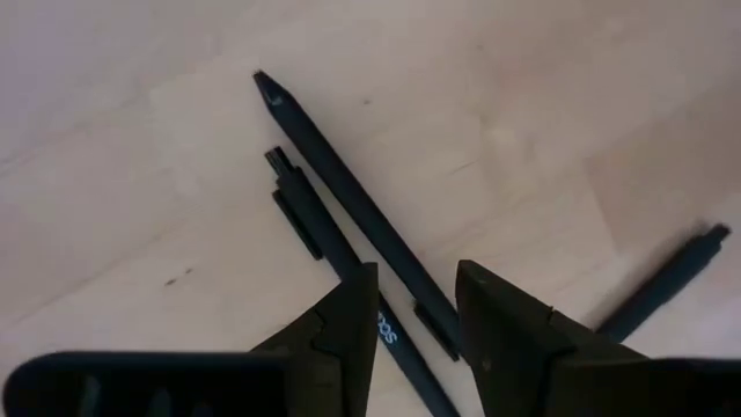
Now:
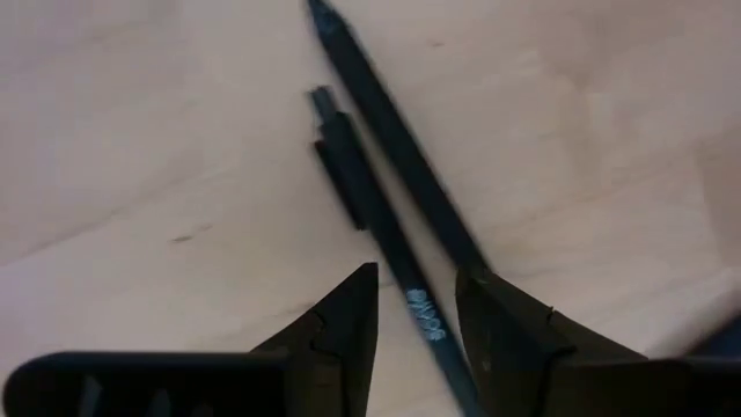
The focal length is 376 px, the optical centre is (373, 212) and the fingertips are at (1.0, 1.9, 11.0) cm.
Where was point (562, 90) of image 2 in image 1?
[473, 128]
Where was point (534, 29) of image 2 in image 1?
[446, 81]
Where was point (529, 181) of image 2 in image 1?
[453, 204]
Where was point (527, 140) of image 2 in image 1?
[448, 172]
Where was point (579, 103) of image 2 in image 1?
[487, 137]
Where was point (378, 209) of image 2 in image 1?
[333, 239]
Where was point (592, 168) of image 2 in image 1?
[502, 188]
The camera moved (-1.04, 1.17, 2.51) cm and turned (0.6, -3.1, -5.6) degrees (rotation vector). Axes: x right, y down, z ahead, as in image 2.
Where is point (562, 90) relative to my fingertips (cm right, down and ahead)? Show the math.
In image 1: (473, 128)
Lens distortion: small
Without the rotation = (473, 128) rotated by (-0.6, 3.1, 5.6) degrees = (503, 142)
Parallax in x = 503 − 562 = -59 px
Pixels from centre = 503 − 373 = 130 px
Depth = (focal length × move right − pixels from centre × move ahead) ÷ parallax = (376 × (-1.04) − 130 × 2.51) ÷ (-59) = (-391.04 − 326.3) ÷ (-59) = -717.34 ÷ (-59) = 12.2 cm
Right of the camera = (x − centre x) × depth ÷ focal length = (562 − 373) × 12.2 ÷ 376 = 6.1 cm
Down from the camera = (y − centre y) × depth ÷ focal length = (90 − 212) × 12.2 ÷ 376 = -4.0 cm
Offset = (right, down, depth) − fingertips = (6.1, -4.0, 12.2) − (1.0, 1.9, 11.0) = (5.1, -5.9, 1.2) cm
Is that point where the fingertips would close? no
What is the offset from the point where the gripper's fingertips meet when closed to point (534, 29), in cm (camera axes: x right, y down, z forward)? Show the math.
In image 1: (446, 81)
Lens distortion: small
Without the rotation = (446, 81) rotated by (-0.6, 3.1, 5.6) degrees = (479, 93)
Parallax in y = 93 − 29 = 64 px
Pixels from centre = 93 − 212 = -119 px
Depth = (focal length × move down − pixels from centre × move ahead) ÷ parallax = (376 × 1.17 − (-119) × 2.51) ÷ 64 = (439.92 − (-298.69)) ÷ 64 = 738.61 ÷ 64 = 11.5 cm
Right of the camera = (x − centre x) × depth ÷ focal length = (534 − 373) × 11.5 ÷ 376 = 4.9 cm
Down from the camera = (y − centre y) × depth ÷ focal length = (29 − 212) × 11.5 ÷ 376 = -5.6 cm
Offset = (right, down, depth) − fingertips = (4.9, -5.6, 11.5) − (1.0, 1.9, 11.0) = (3.9, -7.5, 0.5) cm
Is that point where the fingertips would close? no
